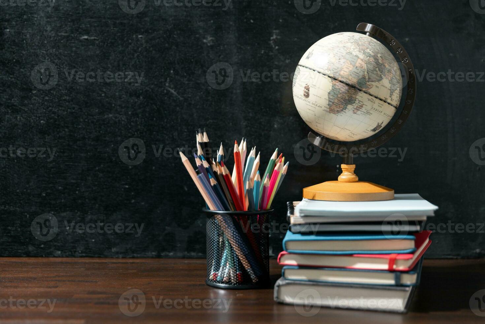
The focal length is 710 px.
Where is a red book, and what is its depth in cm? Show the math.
Position in the image: (362, 258)
Edges: (279, 263), (425, 251)
Size in the image = √((425 - 279)² + (263 - 251)²) = 146 px
Actual size ≈ 18.8 cm
Distance = focal length × actual size / size in the image = 710 × 18.8 / 146 = 91.4 cm
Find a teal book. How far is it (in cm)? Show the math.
Position in the image: (347, 243)
Edges: (282, 243), (413, 244)
Size in the image = √((413 - 282)² + (244 - 243)²) = 131 px
Actual size ≈ 16.9 cm
Distance = focal length × actual size / size in the image = 710 × 16.9 / 131 = 91.6 cm
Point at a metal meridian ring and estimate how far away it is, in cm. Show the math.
Position in the image: (403, 113)
Edges: (351, 152), (402, 45)
Size in the image = √((402 - 351)² + (152 - 45)²) = 119 px
Actual size ≈ 17.8 cm
Distance = focal length × actual size / size in the image = 710 × 17.8 / 119 = 106.2 cm
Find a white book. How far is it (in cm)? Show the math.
Position in the image: (368, 208)
Edges: (294, 210), (437, 207)
Size in the image = √((437 - 294)² + (210 - 207)²) = 143 px
Actual size ≈ 18.5 cm
Distance = focal length × actual size / size in the image = 710 × 18.5 / 143 = 91.9 cm
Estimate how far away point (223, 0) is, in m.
1.18
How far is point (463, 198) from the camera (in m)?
1.17
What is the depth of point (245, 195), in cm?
100.6
